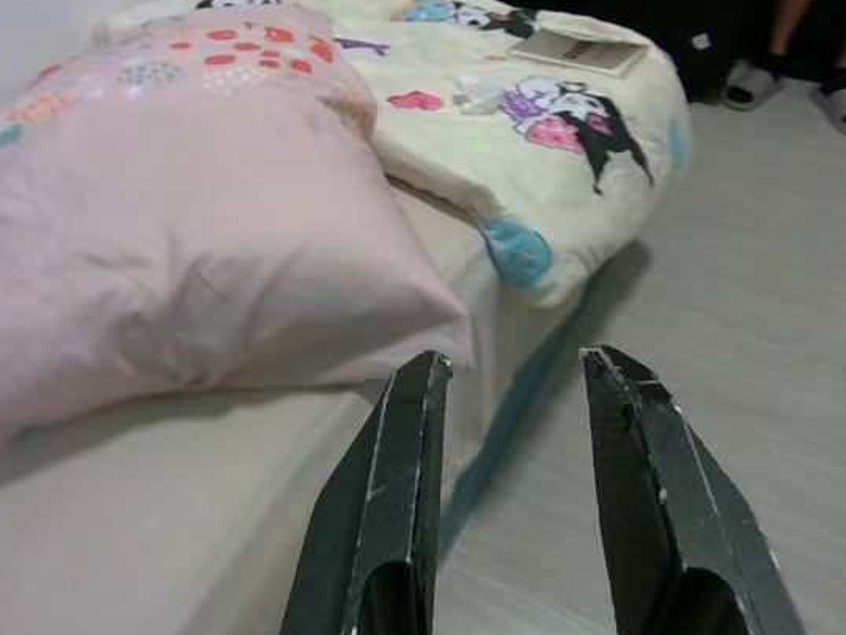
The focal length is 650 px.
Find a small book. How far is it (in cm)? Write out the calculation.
Pixel: (610, 58)
Edge pixels: (517, 44), (635, 61)
Span in the image = √((635 − 517)² + (61 − 44)²) = 119 px
Real span ≈ 20.3 cm
Distance = focal length × real span ÷ span in the image = 650 × 20.3 ÷ 119 = 110.9 cm
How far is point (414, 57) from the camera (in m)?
1.03
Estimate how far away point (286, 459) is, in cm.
50.7
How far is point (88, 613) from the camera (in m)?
0.44
